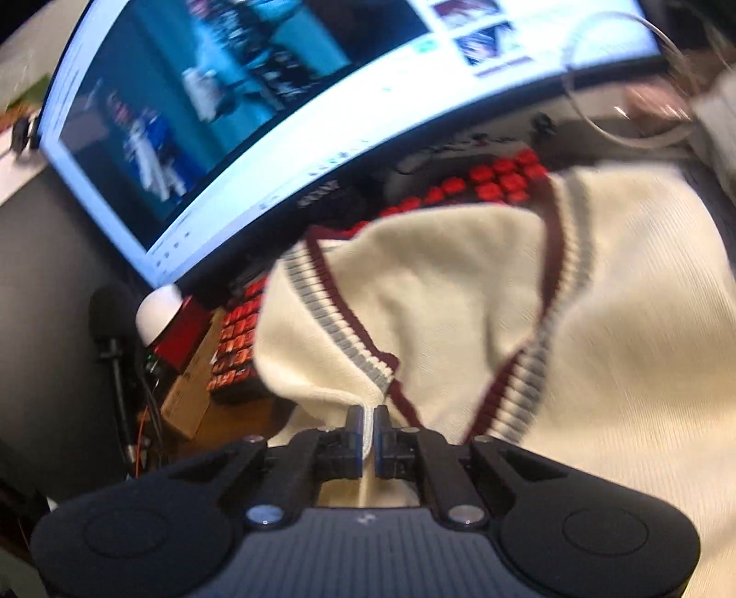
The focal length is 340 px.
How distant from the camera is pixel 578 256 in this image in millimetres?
148

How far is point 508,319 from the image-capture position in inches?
6.80

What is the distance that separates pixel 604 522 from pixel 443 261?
0.575 feet

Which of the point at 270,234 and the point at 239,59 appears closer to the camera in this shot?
the point at 239,59

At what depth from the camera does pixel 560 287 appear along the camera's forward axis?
152 millimetres

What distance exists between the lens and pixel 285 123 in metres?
0.24

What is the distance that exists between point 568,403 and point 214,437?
1.031 feet

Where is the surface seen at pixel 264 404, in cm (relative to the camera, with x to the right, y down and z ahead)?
(-9.4, 6.6, 29.8)

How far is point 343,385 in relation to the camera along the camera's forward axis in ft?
0.58

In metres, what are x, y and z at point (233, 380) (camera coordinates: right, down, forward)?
(-0.123, 0.044, 0.294)

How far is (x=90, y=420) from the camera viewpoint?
13.10 inches

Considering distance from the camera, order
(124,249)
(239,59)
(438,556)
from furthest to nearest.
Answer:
(124,249) > (239,59) > (438,556)

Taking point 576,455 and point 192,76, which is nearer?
point 576,455

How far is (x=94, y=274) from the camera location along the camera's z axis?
37.2 cm

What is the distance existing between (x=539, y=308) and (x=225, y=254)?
333 mm

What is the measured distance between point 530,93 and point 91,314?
511 mm

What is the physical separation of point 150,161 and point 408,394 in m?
0.36

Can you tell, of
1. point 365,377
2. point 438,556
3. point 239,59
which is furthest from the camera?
point 239,59

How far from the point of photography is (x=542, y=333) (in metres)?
0.15

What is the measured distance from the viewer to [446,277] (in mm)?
202

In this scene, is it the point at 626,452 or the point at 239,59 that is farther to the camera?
the point at 239,59

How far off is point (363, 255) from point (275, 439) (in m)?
0.14

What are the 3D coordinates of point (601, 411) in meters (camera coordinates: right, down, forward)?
(0.100, 0.034, 0.120)
